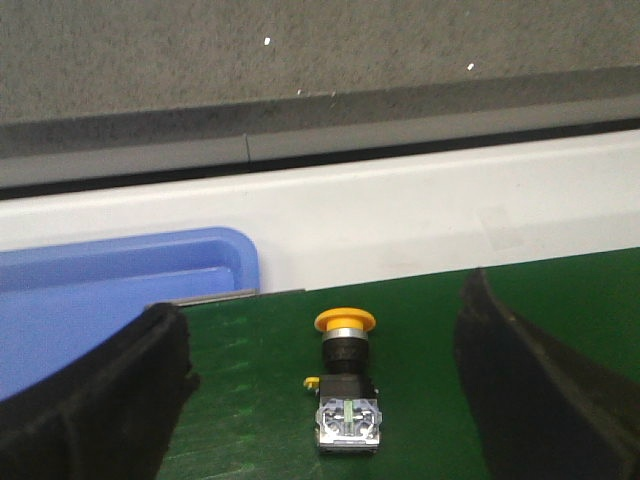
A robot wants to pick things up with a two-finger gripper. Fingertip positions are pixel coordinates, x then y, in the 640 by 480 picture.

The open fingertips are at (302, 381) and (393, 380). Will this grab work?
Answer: No

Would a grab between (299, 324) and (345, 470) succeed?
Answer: Yes

